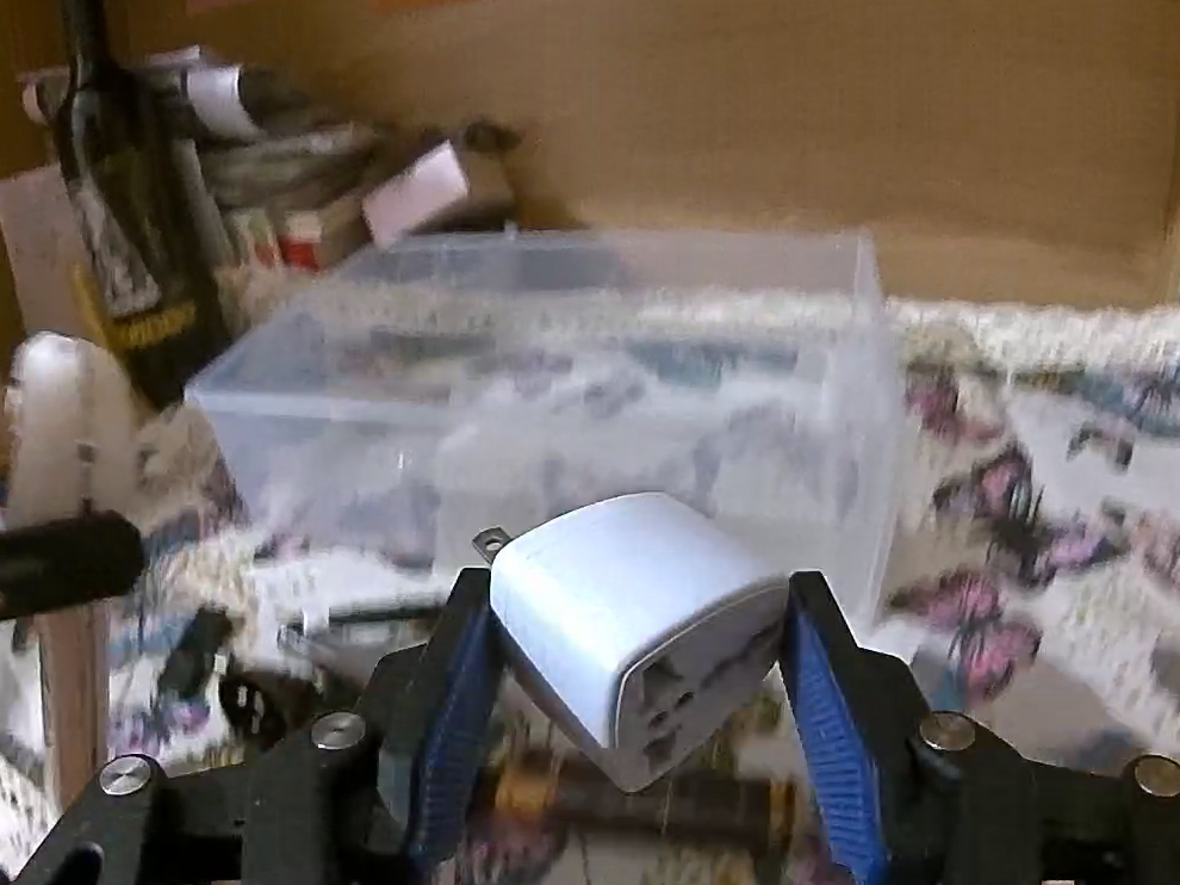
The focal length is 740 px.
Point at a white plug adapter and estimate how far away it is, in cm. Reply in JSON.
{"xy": [643, 624], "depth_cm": 9.7}
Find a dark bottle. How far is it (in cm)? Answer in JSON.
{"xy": [119, 195], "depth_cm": 32.6}
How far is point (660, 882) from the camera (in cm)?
16.2
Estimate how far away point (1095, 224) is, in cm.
38.7
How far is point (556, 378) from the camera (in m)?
0.380
